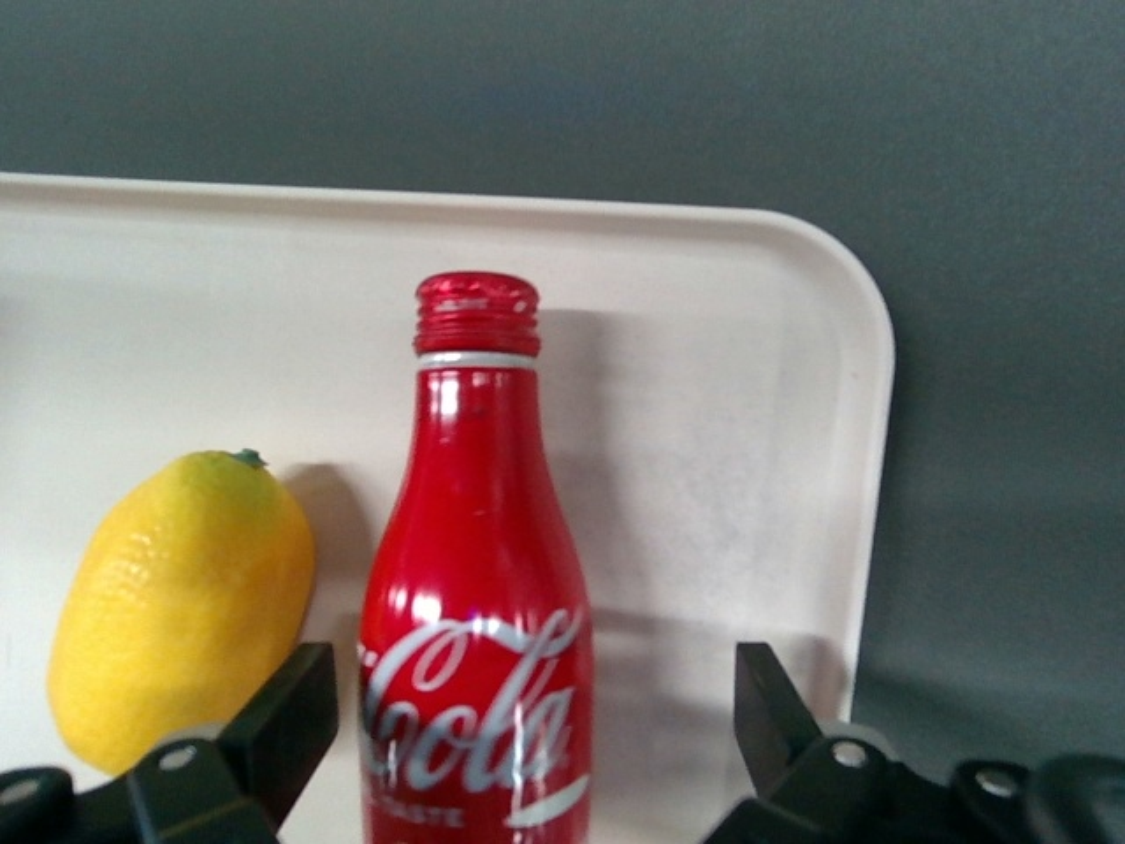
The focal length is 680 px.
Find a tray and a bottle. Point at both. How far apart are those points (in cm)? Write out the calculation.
Tray: pixel (721, 403), depth ≈ 17.7 cm
Bottle: pixel (477, 598), depth ≈ 13.3 cm
Gap across the image ≈ 7.0 cm
Depth gap = 17.7 - 13.3 = 4.4 cm
Distance = sqrt(gap across the image^2 + depth gap^2) = sqrt(7.0^2 + 4.4^2) = 8.3 cm
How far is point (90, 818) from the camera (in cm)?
9.3
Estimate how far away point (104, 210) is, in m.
0.216
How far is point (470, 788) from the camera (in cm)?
13.0
